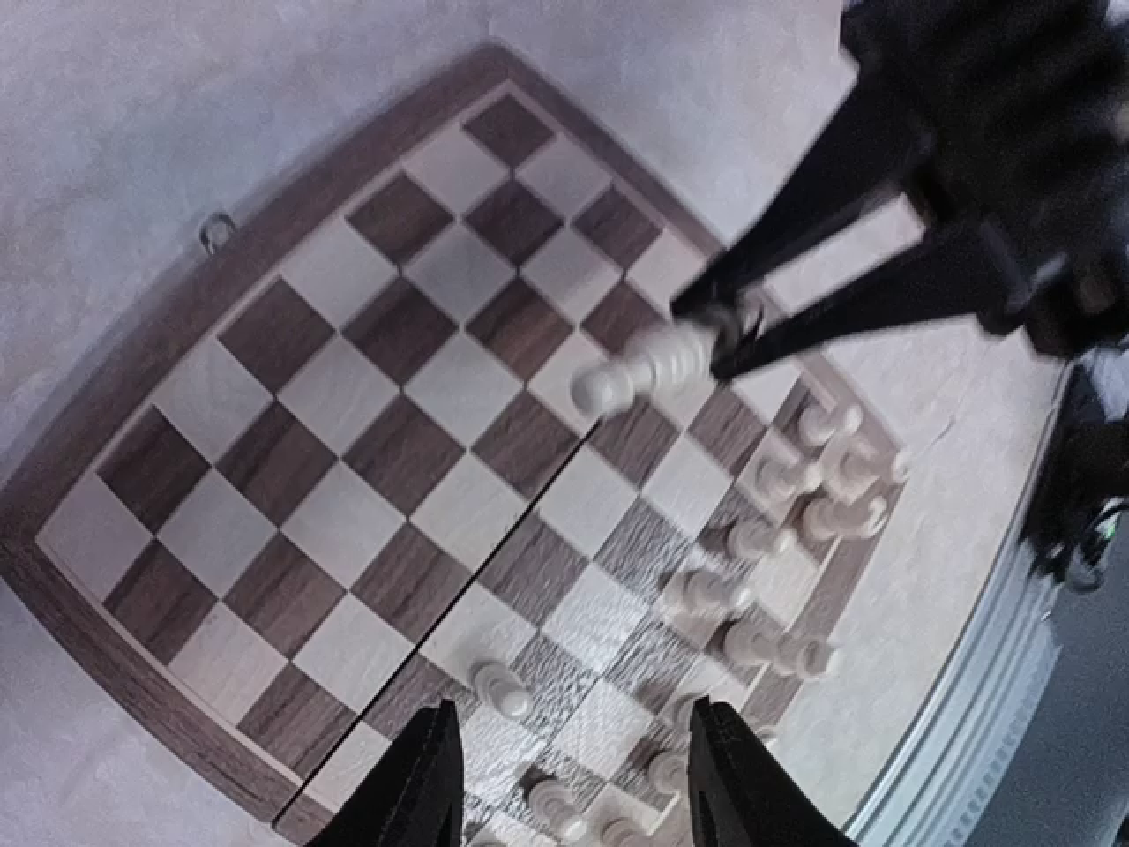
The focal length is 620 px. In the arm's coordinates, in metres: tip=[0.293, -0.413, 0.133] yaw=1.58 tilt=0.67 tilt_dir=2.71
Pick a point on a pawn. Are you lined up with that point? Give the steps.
Pawn: pixel (500, 689)
Spot straight below the gripper: (467, 624)
Offset right in the picture ≈ 0.011 m
Offset up in the picture ≈ -0.022 m
Picture right, in the arm's axes = (cos(yaw), sin(yaw)) = (cos(1.58), sin(1.58)) = (-0.009, 1.000)
Picture up, in the arm's axes = (-sin(yaw), cos(yaw)) = (-1.000, -0.009)
Move = offset right · picture right + offset up · picture up = 0.011 · (-0.009, 1.000) + (-0.022) · (-1.000, -0.009) = (0.022, 0.011) m
Target = tip + move = (0.293, -0.413) + (0.022, 0.011) = (0.315, -0.402) m
Length of the move = √(0.022² + 0.011²) = 0.025 m
Lined up (within 0.02 m)? 0.025 ≥ 0.02, so no
